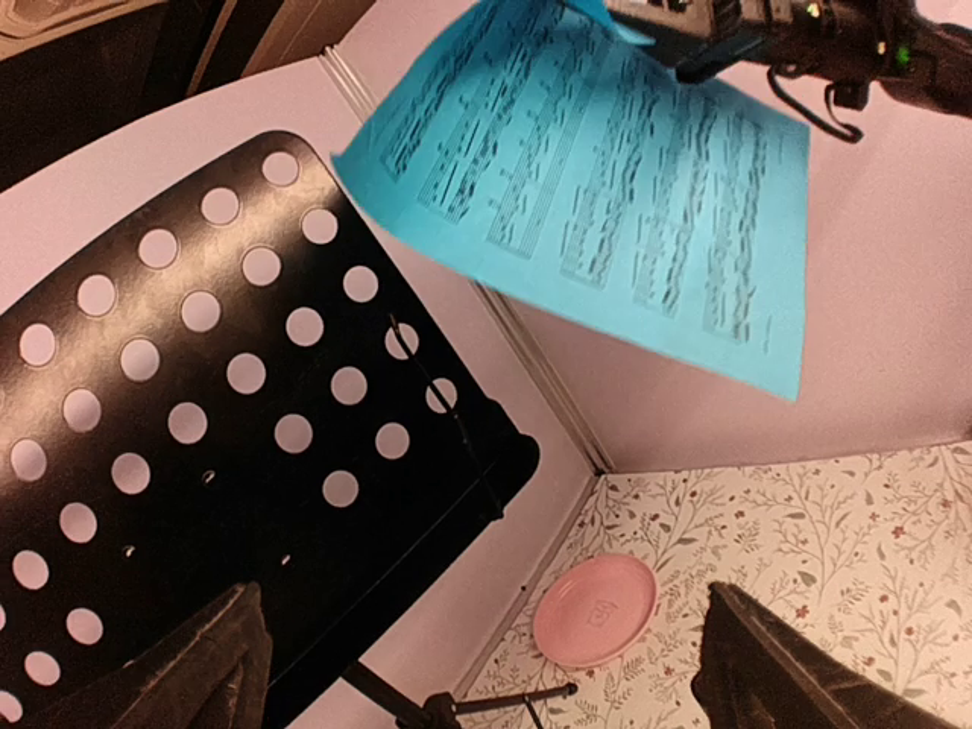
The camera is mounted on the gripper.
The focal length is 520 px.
Quick one: fingertip distance to the rack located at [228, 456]? 8.4 in
